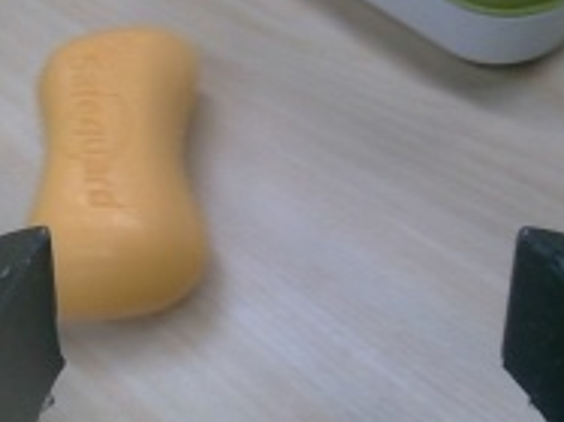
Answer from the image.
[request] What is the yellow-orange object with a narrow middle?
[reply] A bar of soap
[request] So how much further back is the spot at 55,4 than the spot at 101,200, then (centimeters)? Leave out the unit.
[reply] 8.8
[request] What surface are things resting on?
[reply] They are resting on a light, wood-grain surface.
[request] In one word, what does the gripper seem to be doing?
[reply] Reaching
[request] Check whether the distance from the camera to the soap bar at 125,173 is below 8.9 cm.
[reply] no
